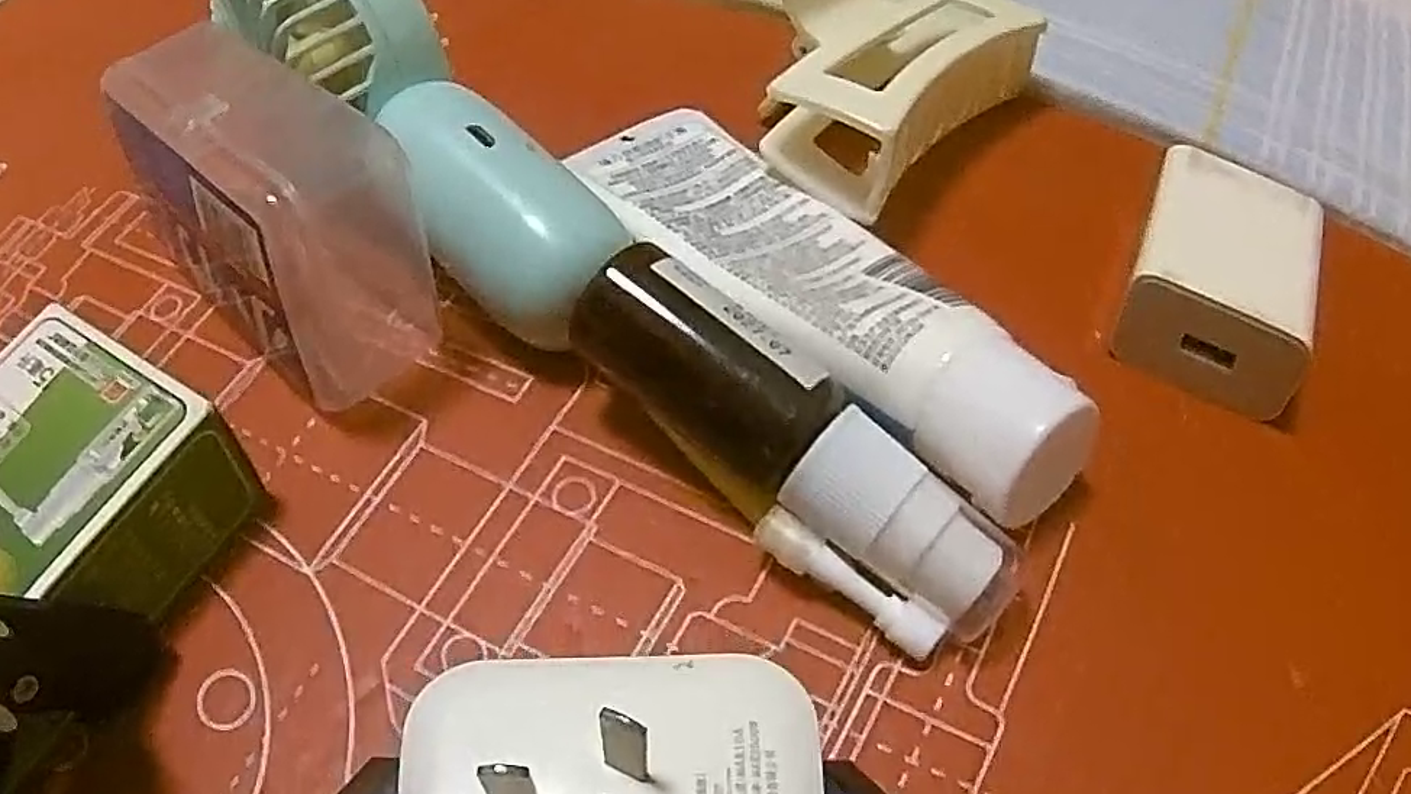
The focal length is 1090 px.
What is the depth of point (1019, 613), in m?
0.183
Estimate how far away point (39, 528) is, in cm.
16.9
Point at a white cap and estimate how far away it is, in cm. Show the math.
Position in the image: (859, 486)
Edges: (810, 448), (1000, 606)
Size in the image = √((1000 − 810)² + (606 − 448)²) = 247 px
Physical size ≈ 4.1 cm
Depth = focal length × physical size ÷ size in the image = 1090 × 4.1 ÷ 247 = 18.1 cm
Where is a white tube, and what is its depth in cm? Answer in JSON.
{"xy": [980, 407], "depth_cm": 17.5}
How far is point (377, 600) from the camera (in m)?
0.194
